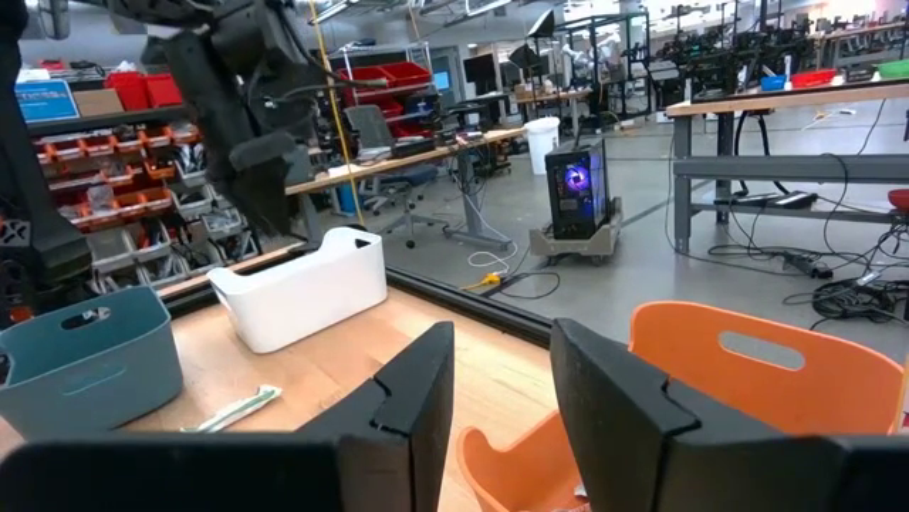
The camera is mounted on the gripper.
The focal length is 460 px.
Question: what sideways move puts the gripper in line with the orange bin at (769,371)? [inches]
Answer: Roughly 7.1 inches right for the orange bin at (769,371).

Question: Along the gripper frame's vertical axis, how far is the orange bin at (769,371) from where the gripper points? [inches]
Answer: The gripper's vertical error to the orange bin at (769,371), expressed in its own frame, is 4.2 inches down.

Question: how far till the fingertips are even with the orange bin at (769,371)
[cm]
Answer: About 14.1 centimeters, forward only.

